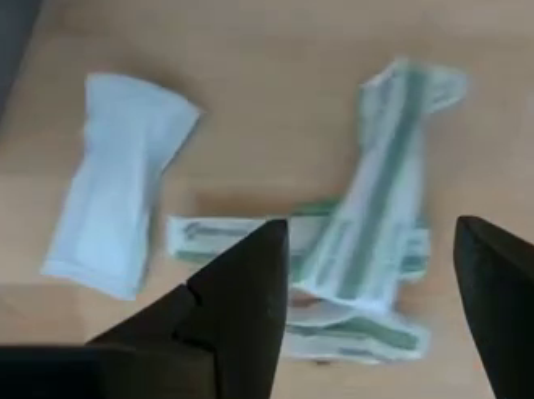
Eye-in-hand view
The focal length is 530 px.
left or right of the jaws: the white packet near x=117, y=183 left
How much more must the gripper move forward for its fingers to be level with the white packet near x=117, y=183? 0.064 metres
